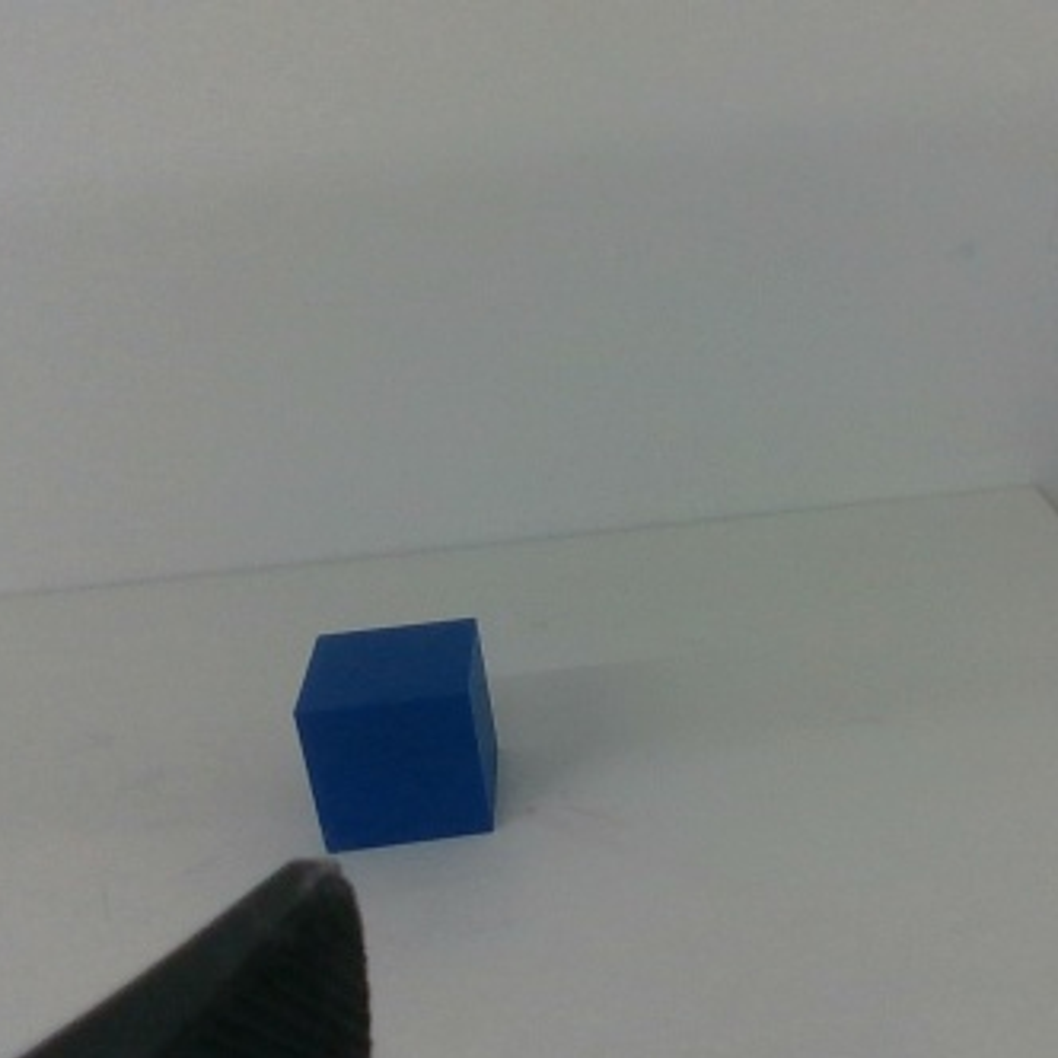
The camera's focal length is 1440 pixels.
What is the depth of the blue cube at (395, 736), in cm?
45.8
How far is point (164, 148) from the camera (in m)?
0.58
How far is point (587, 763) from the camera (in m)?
0.49
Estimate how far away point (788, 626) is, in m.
0.57
